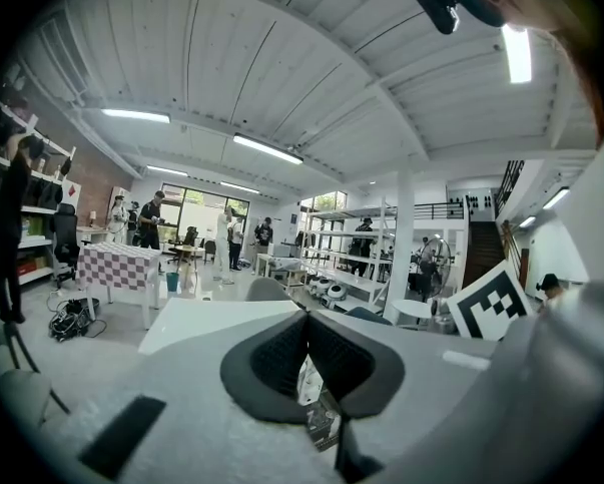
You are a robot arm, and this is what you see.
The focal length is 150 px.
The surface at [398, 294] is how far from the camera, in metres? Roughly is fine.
2.21 metres

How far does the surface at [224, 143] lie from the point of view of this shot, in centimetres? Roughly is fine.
260 centimetres

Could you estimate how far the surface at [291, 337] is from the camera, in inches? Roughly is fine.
3 inches

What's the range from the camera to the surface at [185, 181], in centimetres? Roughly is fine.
393 centimetres

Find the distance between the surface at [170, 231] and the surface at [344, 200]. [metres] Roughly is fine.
5.61 metres

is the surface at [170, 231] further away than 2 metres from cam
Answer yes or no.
Yes

